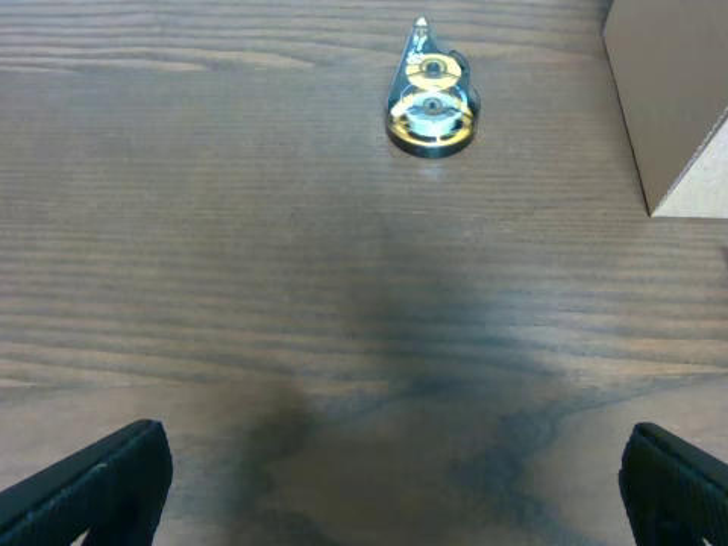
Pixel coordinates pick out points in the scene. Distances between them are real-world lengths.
distance point 314,502 to point 616,405 ... 114mm
point 335,255 depth estimate ... 217mm
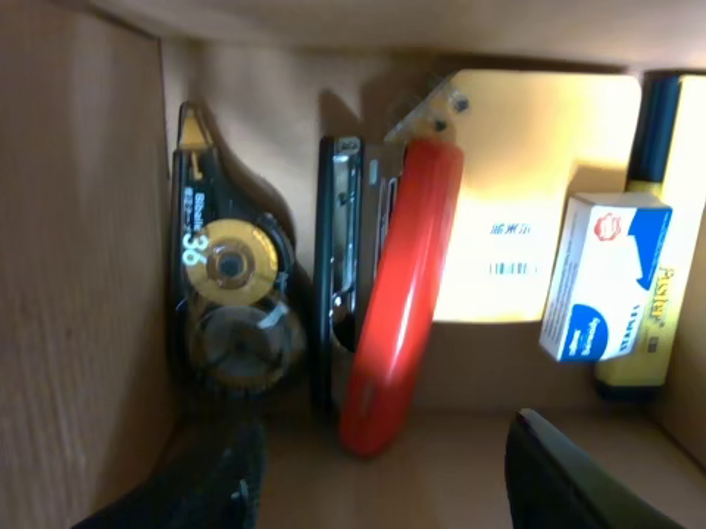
distance point 455,435 to point 52,331 ... 127mm
point 321,494 depth estimate ... 139mm
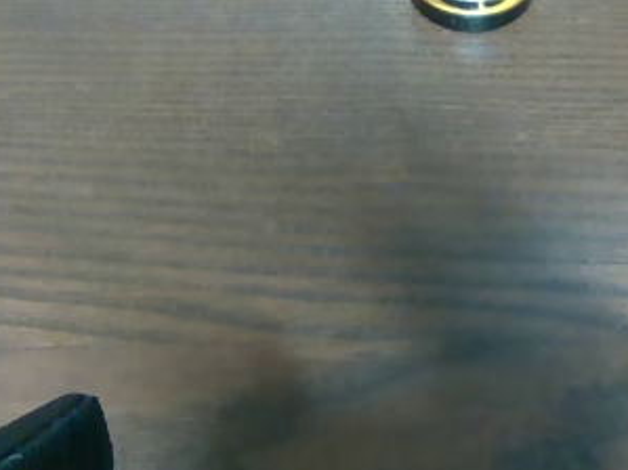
distance point 34,353 to point 246,82 ... 105mm
point 34,353 depth estimate ... 204mm
